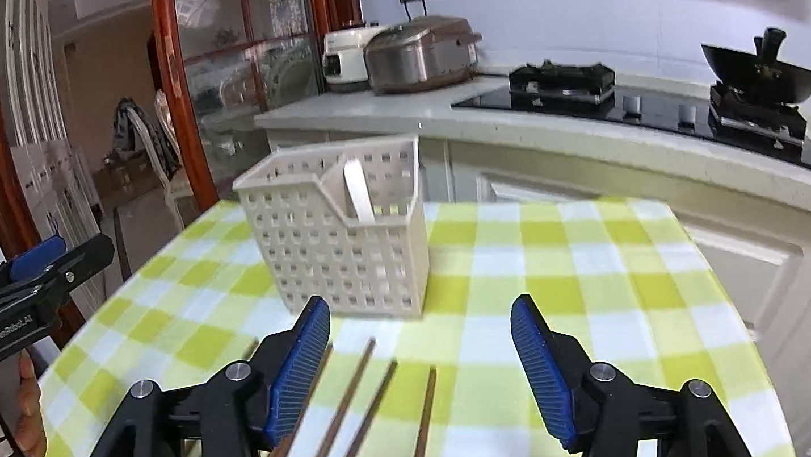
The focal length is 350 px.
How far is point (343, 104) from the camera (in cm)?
95.7
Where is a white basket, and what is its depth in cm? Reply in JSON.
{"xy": [315, 244], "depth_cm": 28.5}
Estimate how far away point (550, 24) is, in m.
0.915
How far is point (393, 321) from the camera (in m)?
0.317
